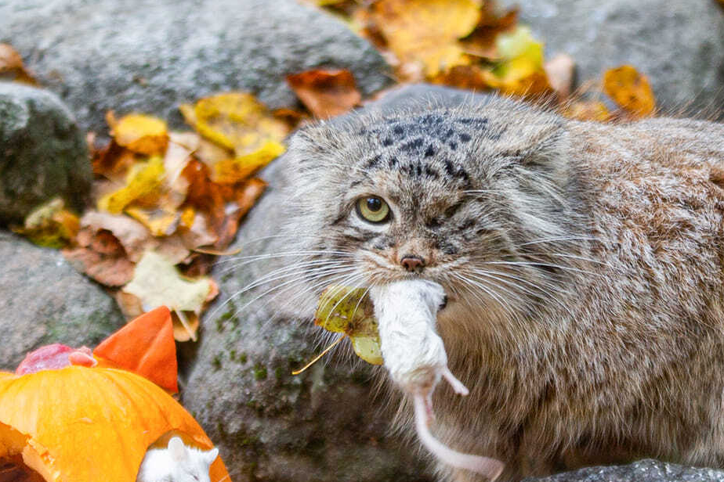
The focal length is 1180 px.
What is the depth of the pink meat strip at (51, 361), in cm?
303.7
